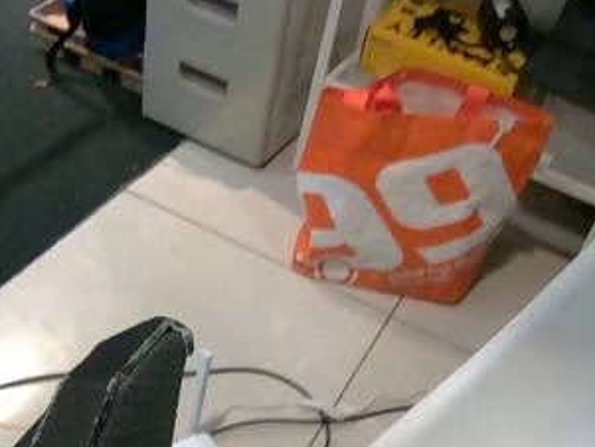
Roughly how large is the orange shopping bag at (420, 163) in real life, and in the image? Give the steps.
Physical span ≈ 31.3 cm
Endpoints: (384, 289), (446, 78)
Span in pixels = √((446 - 384)² + (289 - 78)²) = 220 px
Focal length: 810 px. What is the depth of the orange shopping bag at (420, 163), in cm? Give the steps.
Depth = focal length · physical span / span in pixels = 810 · 31.3 / 220 = 115.2 cm
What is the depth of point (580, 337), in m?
0.568
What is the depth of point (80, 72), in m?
1.381
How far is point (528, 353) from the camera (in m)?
0.582
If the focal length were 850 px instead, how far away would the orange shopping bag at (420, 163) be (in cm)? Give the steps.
Depth = focal length · physical span / span in pixels = 850 · 31.3 / 220 = 120.9 cm
